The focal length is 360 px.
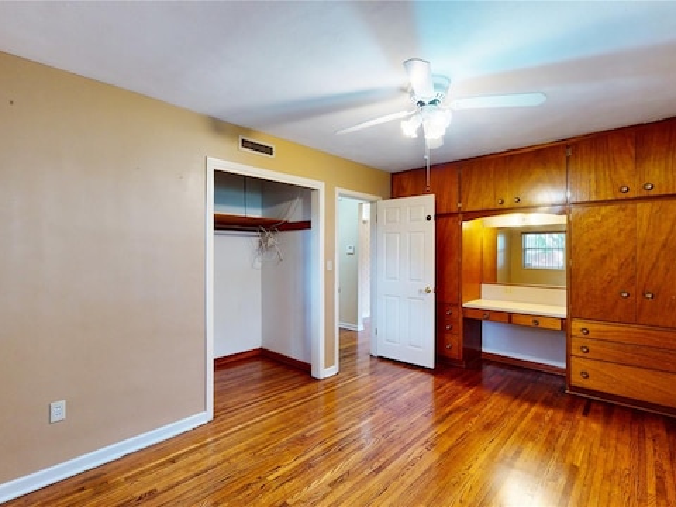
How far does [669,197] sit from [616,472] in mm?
2108

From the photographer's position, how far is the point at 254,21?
64.6 inches

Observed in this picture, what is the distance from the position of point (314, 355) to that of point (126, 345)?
6.20 ft

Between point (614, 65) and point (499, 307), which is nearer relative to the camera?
point (614, 65)

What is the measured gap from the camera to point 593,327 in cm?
321

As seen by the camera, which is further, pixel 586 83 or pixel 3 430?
pixel 586 83

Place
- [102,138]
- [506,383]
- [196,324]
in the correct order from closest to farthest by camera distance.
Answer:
[102,138] < [196,324] < [506,383]

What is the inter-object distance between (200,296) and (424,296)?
8.02 ft

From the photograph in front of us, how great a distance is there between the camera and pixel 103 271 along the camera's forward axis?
2253 millimetres

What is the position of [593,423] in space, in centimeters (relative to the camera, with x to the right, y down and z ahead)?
(197, 131, 279)

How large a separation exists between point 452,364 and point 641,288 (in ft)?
6.37

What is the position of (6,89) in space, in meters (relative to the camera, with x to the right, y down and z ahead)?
(-1.79, -0.89, 1.90)

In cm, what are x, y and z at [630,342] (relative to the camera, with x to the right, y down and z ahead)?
(244, 75, 303)

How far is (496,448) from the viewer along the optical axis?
2426 mm

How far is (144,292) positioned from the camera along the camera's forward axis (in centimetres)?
244

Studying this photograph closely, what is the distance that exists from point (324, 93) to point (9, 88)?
5.79 ft

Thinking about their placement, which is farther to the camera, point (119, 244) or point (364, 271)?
point (364, 271)

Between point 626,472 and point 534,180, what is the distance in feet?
8.06

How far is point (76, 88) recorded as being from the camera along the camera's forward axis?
7.00 ft

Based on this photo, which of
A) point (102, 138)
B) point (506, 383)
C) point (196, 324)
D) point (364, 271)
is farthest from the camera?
point (364, 271)

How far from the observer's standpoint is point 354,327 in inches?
242

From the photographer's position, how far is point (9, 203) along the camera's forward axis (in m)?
1.91

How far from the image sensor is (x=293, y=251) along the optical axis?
4187 mm
